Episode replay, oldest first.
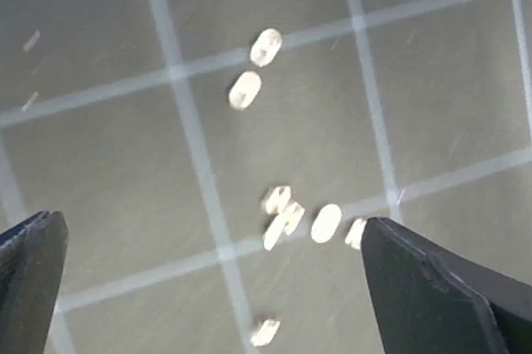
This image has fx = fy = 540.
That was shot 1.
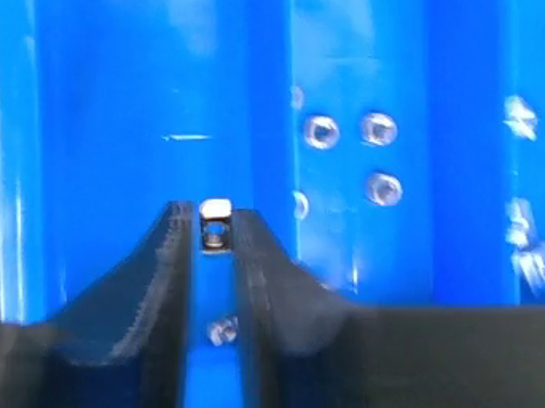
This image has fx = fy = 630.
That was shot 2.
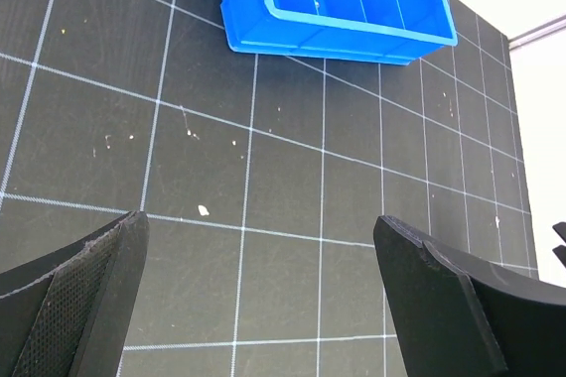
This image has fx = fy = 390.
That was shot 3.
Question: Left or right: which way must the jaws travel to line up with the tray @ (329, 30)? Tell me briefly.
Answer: For the tray @ (329, 30), it's right.

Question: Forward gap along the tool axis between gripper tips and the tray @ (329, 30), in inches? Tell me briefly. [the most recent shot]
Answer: The tray @ (329, 30): 12.1in.

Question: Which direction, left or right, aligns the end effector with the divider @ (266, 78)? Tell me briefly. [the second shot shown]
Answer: Right!

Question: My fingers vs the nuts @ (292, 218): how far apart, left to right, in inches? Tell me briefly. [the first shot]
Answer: It comes to 1.7in to the right.

